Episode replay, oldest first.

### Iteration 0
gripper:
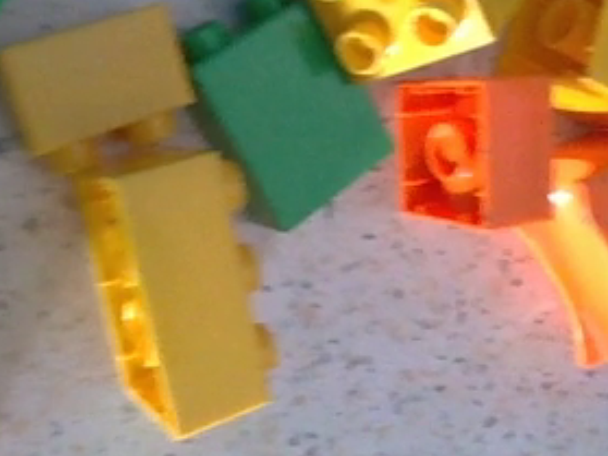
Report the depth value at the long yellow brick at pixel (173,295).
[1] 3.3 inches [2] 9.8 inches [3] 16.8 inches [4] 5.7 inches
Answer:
[4]
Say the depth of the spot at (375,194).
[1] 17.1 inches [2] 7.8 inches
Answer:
[2]
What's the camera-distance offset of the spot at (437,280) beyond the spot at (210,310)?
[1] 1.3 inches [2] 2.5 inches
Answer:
[2]

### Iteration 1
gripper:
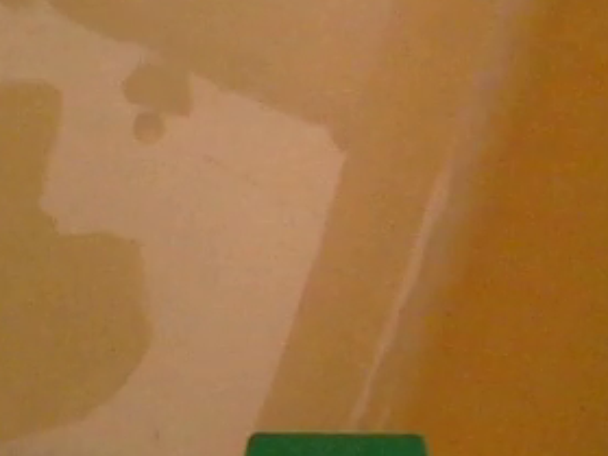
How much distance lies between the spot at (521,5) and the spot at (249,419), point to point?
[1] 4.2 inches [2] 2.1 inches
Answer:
[1]

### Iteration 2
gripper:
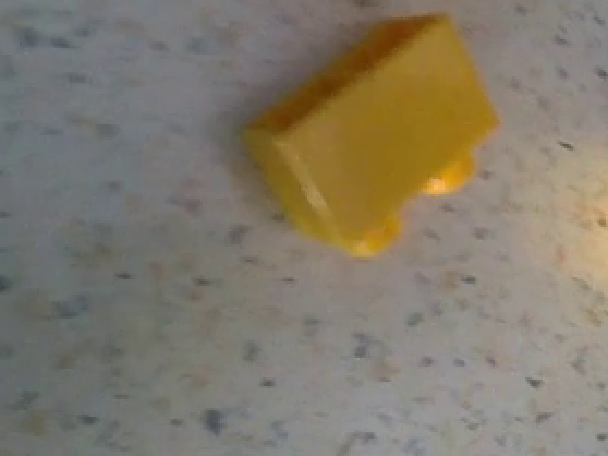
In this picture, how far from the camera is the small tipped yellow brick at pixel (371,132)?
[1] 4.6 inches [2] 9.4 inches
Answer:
[1]
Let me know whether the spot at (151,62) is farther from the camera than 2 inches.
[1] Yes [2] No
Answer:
[1]
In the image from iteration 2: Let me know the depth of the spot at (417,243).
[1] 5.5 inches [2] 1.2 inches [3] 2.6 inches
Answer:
[1]

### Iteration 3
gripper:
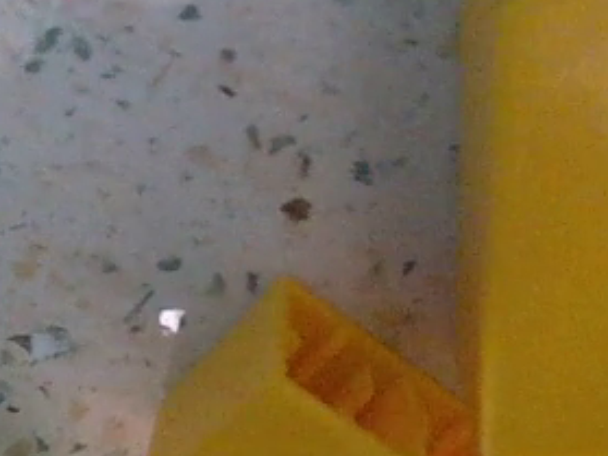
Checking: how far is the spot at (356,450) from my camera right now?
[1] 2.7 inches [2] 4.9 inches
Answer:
[1]
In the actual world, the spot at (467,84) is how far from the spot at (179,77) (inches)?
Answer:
0.9 inches

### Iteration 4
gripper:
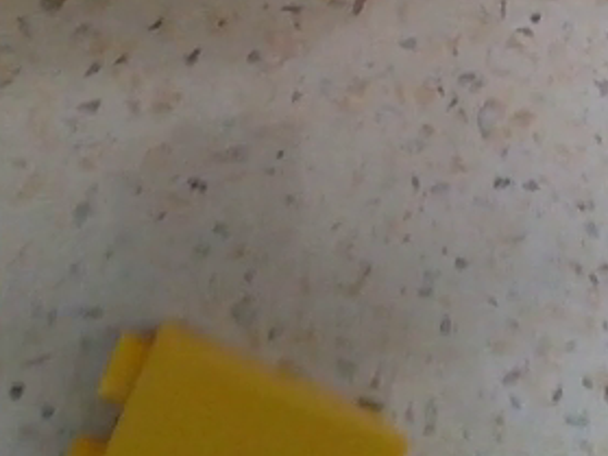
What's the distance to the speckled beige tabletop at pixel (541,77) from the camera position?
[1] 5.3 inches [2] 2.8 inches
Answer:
[1]
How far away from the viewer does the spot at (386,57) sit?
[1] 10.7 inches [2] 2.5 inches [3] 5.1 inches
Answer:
[3]
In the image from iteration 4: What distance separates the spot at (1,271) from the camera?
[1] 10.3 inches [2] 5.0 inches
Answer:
[2]
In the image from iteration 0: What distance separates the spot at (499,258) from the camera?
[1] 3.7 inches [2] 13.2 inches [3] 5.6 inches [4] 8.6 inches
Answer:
[4]
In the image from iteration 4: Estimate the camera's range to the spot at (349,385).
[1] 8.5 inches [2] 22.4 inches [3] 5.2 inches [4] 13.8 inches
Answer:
[3]
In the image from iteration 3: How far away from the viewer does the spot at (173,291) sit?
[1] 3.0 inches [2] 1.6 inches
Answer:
[1]
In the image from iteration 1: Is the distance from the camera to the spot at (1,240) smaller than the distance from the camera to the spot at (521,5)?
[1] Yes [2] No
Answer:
[1]
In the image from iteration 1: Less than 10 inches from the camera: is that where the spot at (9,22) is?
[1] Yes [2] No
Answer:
[1]
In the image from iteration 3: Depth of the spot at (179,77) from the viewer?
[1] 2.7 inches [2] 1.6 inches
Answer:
[1]
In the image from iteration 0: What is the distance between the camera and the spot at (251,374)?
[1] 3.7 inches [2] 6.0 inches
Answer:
[2]
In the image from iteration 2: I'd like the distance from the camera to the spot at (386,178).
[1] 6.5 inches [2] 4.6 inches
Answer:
[2]
